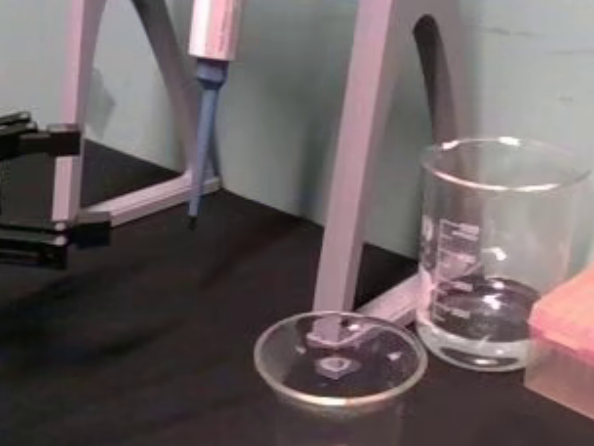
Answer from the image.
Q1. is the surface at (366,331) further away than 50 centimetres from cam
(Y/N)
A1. N

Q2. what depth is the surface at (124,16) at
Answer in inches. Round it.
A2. Roughly 31 inches.

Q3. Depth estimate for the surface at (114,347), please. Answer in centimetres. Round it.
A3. I'd say 48 centimetres.

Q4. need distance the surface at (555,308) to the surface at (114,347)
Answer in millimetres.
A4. Roughly 263 millimetres in a straight line.

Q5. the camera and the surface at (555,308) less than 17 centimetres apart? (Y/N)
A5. N

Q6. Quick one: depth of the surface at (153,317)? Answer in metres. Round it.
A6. 0.51 metres from the camera.

